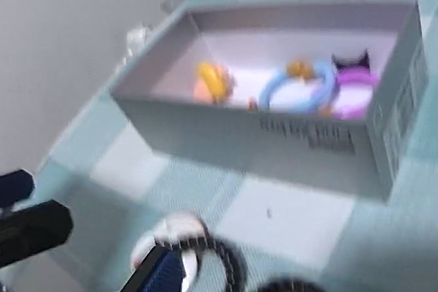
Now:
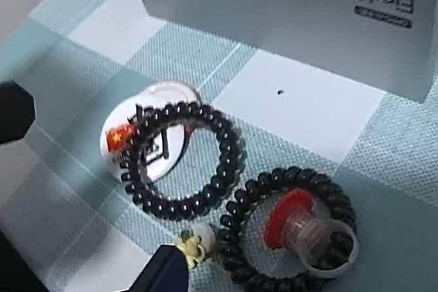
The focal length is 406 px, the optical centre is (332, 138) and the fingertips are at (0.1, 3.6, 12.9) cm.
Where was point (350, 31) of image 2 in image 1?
[310, 159]
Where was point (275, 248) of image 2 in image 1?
out of view
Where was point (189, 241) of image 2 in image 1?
out of view
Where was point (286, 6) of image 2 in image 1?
[258, 144]
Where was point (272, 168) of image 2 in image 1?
[268, 280]
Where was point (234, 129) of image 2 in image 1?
[235, 252]
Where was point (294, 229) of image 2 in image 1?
out of view
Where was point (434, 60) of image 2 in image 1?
[386, 168]
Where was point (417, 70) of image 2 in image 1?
[373, 180]
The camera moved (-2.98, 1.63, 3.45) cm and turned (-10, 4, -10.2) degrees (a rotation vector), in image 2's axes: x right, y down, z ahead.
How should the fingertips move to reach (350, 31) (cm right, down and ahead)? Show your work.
Match in image 1: (310, 159)
Lens distortion: small
Corrected for the turn = (310, 159) rotated by (10, -4, 10.2) degrees = (284, 81)
Disparity in x = 284 - 350 = -66 px
Pixels from centre = 284 - 332 = -48 px
Depth = (focal length · move right - pixels from centre · move ahead) / disparity = (406 · (-2.98) - (-48) · 3.45) / (-66) = (-1209.88 - (-165.6)) / (-66) = -1044.28 / (-66) = 15.8 cm
Right of the camera = (x - centre x) · depth / focal length = (350 - 332) · 15.8 / 406 = 0.7 cm
Down from the camera = (y - centre y) · depth / focal length = (31 - 138) · 15.8 / 406 = -4.2 cm
Offset = (right, down, depth) - fingertips = (0.7, -4.2, 15.8) - (0.1, 3.6, 12.9) = (0.6, -7.8, 2.9) cm
Would closing now pinch that exact spot? no
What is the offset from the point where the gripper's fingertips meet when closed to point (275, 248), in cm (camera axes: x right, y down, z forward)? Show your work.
Match in image 1: out of view, so can't triangulate
Depth ≈ 13.5 cm
Right of the camera ≈ -2.0 cm
Down from the camera ≈ 3.8 cm
Offset = (right, down, depth) - fingertips = (-2.0, 3.8, 13.5) - (0.1, 3.6, 12.9) = (-2.1, 0.2, 0.6) cm
Would closing now pinch that exact spot? maybe
